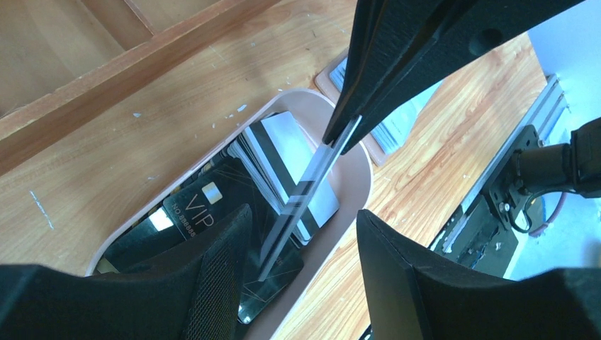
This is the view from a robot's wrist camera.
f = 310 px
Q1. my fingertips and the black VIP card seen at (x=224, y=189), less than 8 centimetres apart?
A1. yep

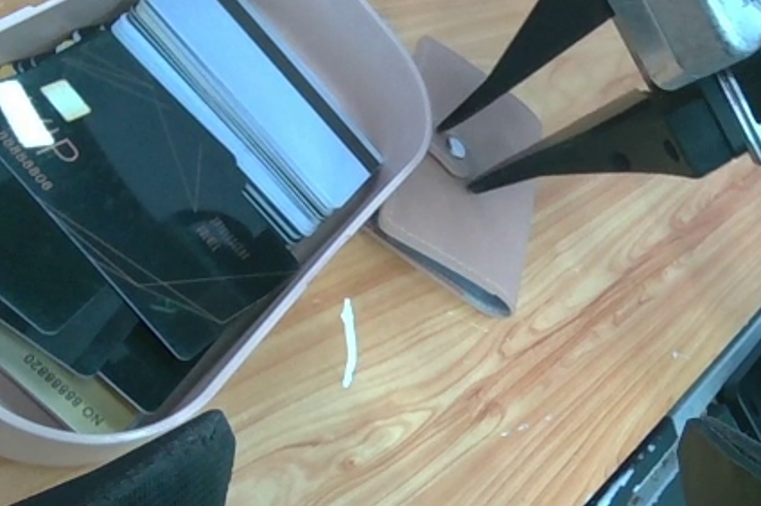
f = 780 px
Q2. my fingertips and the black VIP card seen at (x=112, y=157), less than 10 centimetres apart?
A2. nope

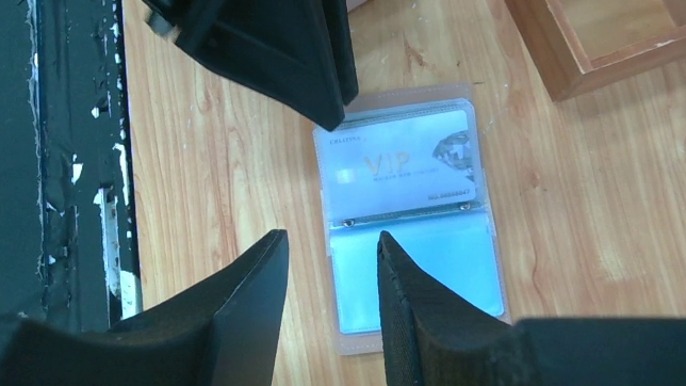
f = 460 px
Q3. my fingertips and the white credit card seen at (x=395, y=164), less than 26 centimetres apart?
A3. yep

